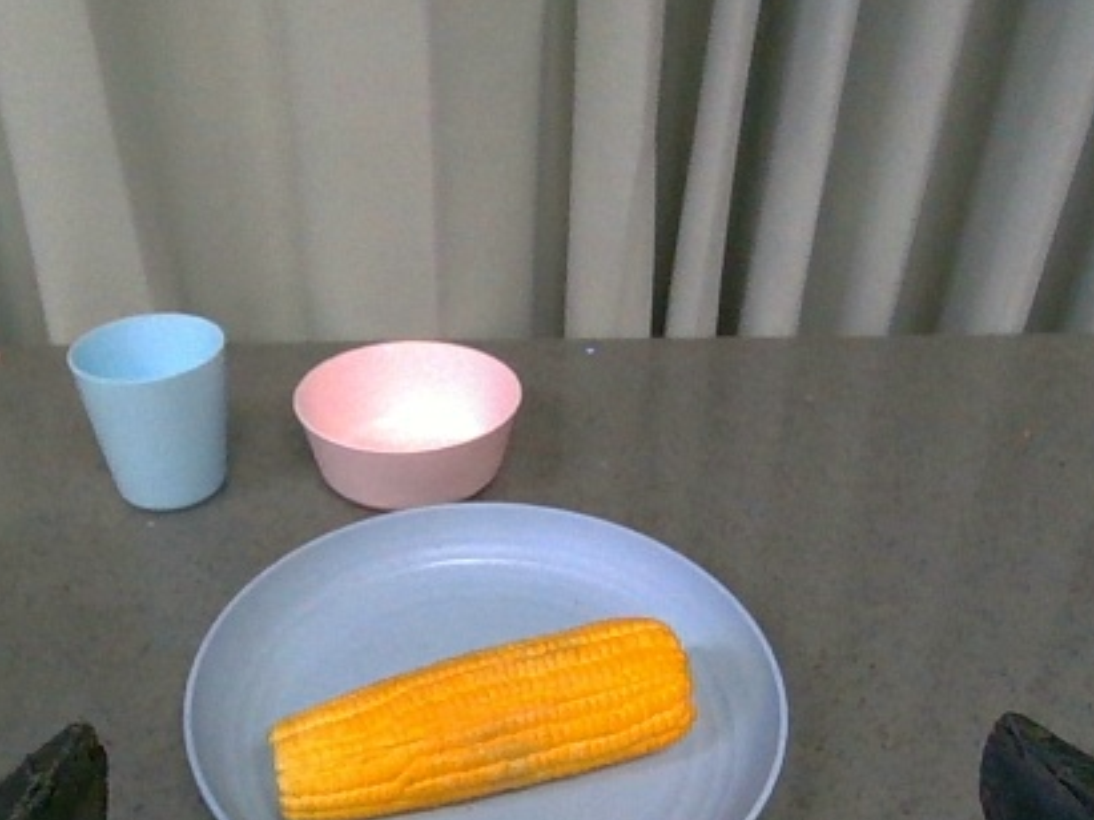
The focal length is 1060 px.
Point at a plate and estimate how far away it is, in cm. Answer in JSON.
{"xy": [395, 592], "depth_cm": 47.7}
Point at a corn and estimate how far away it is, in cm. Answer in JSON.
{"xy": [578, 698], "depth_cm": 37.1}
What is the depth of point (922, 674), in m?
0.445
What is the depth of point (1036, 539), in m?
0.527
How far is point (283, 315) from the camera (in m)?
0.737
